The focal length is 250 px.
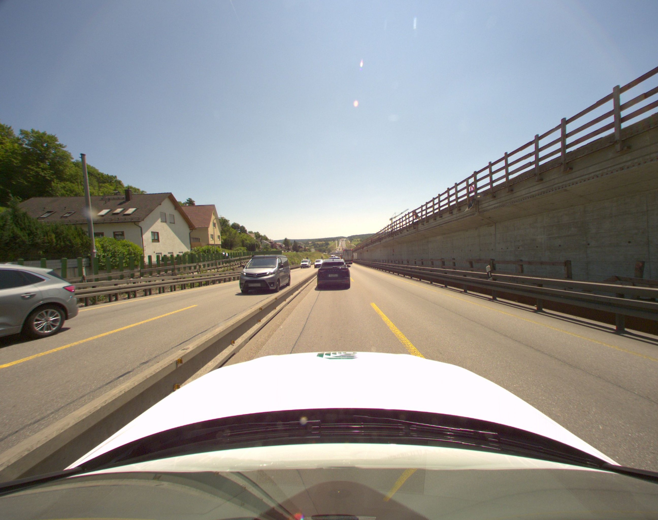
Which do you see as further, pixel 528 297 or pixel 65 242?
pixel 65 242

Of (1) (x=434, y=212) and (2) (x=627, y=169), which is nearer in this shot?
(2) (x=627, y=169)

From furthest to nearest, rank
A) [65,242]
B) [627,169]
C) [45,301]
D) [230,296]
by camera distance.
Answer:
[65,242] > [230,296] > [627,169] > [45,301]

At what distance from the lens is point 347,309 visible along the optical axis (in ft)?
24.4

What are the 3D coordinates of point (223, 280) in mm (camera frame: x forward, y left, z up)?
(22611, 10117, -2029)

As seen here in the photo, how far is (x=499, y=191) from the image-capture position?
474 inches

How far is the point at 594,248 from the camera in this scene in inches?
347

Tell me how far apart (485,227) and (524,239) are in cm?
315

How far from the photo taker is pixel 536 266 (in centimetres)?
1137

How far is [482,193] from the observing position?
1347cm

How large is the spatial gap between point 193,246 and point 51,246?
85.8 feet

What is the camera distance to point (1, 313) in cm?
465

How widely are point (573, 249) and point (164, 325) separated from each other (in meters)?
14.1

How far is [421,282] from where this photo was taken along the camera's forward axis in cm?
1545

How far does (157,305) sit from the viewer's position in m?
9.49

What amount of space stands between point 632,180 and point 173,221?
4371 cm

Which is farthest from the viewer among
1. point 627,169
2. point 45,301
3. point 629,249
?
point 629,249

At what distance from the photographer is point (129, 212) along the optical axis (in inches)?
1175

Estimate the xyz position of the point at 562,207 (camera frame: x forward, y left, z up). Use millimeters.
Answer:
(9837, -9164, 2019)

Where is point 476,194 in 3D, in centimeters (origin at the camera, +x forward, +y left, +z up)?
(1360, -787, 348)

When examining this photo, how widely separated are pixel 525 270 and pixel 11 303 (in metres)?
17.3

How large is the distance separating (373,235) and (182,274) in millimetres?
40204

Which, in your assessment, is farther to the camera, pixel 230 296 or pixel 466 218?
pixel 466 218
